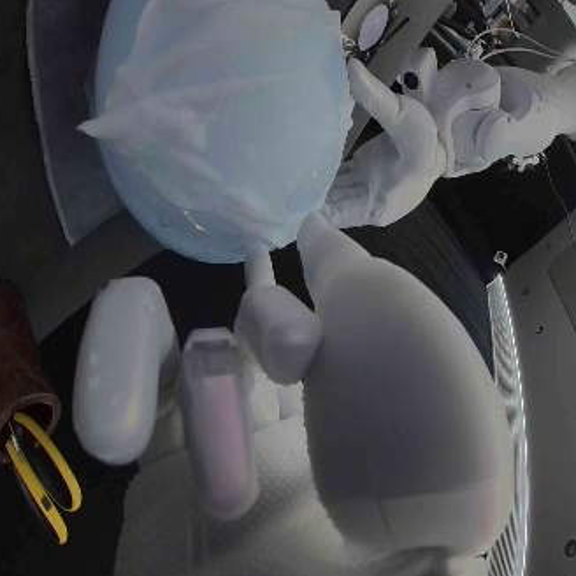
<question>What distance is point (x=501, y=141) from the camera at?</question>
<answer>165 mm</answer>
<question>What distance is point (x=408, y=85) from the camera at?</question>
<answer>201 mm</answer>
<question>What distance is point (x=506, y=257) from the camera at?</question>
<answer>1954 mm</answer>
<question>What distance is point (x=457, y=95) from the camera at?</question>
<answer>170 mm</answer>
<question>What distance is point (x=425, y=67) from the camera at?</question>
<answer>176 mm</answer>
